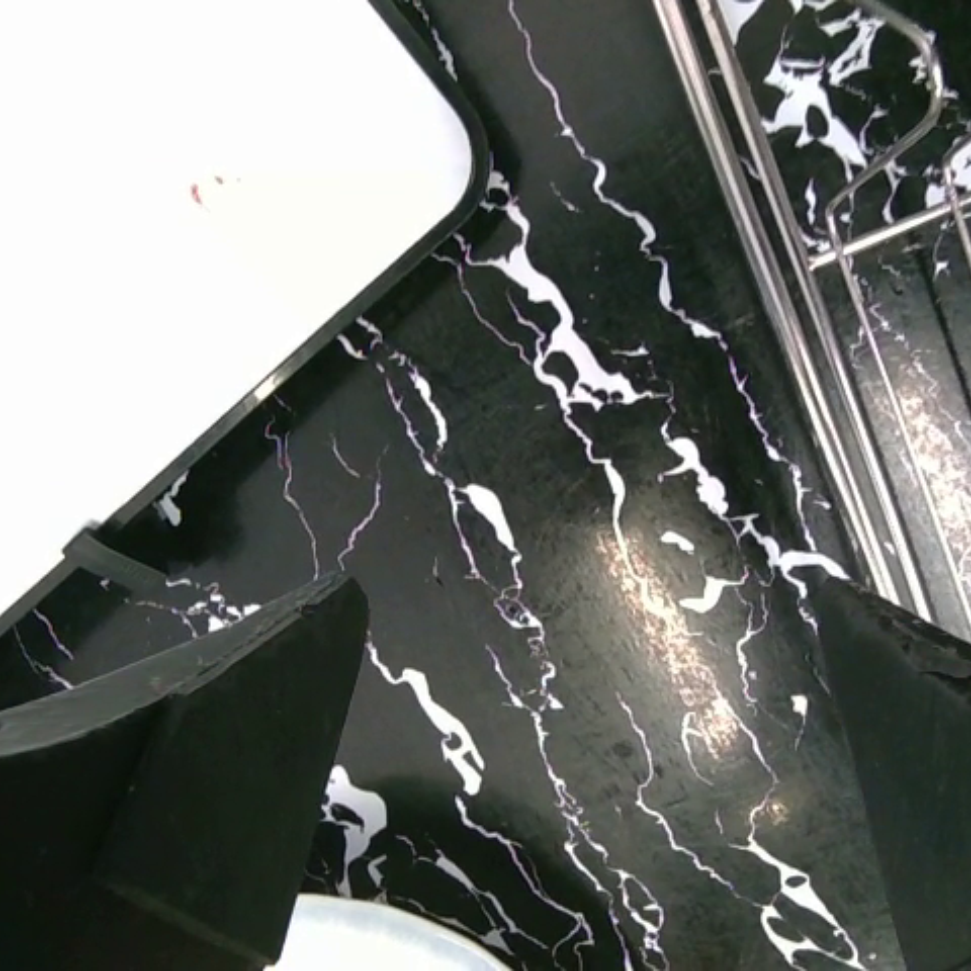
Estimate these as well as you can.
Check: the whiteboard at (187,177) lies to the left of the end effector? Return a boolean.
True

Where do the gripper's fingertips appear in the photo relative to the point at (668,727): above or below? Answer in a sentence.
The gripper's fingertips appear above the point at (668,727) in the photo.

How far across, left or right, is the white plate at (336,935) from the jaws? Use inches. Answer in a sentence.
The lateral offset of the white plate at (336,935) from the gripper fingertips is 3.5 inches left.

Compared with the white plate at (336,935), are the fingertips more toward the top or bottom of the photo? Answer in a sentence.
The fingertips are nearer the top of the photo than the white plate at (336,935).

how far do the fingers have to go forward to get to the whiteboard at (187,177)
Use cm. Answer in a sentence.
The forward distance from the fingertips along the tool axis to the whiteboard at (187,177) is 12.6 centimetres.

